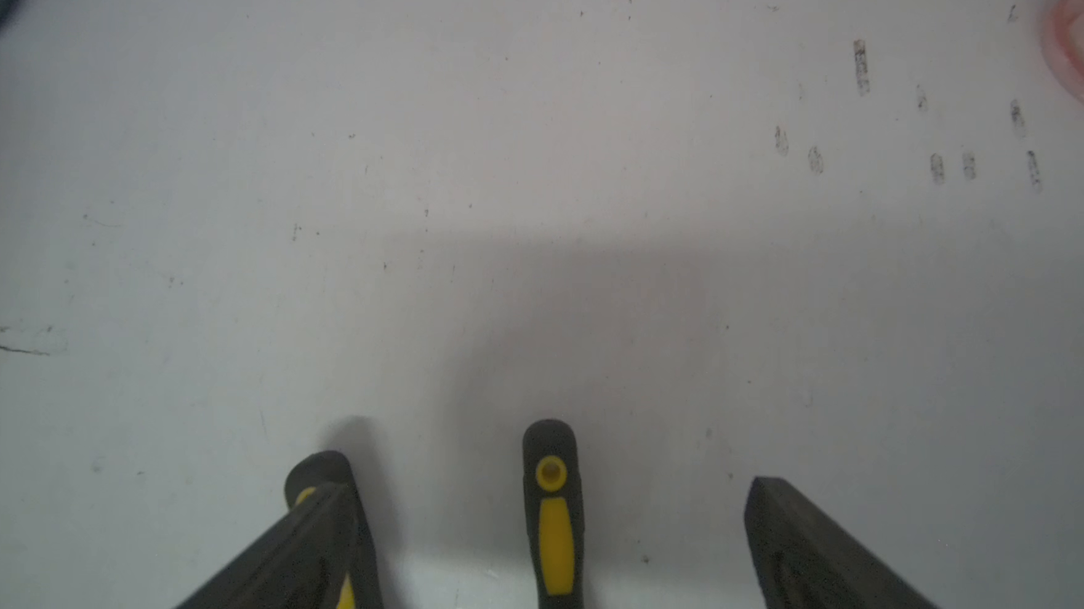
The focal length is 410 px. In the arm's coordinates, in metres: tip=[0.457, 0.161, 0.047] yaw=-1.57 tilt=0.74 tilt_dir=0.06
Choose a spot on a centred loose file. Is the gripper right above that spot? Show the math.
Centred loose file: at (553, 518)
Spot straight below the gripper: (535, 478)
Gap right in the picture ≈ 0.005 m
Gap up in the picture ≈ -0.008 m
Picture right, in the arm's axes = (cos(yaw), sin(yaw)) = (cos(-1.57), sin(-1.57)) = (0.001, -1.000)
Picture up, in the arm's axes = (-sin(yaw), cos(yaw)) = (1.000, 0.001)
Move = gap right * picture right + gap up * picture up = 0.005 * (0.001, -1.000) + (-0.008) * (1.000, 0.001) = (-0.008, -0.005) m
Goal = tip + move = (0.457, 0.161) + (-0.008, -0.005) = (0.449, 0.156) m
Length of the move = sqrt((-0.008)^2 + (-0.005)^2) = 0.009 m
Lined up (within 0.02 m)? 0.009 < 0.02, so yes
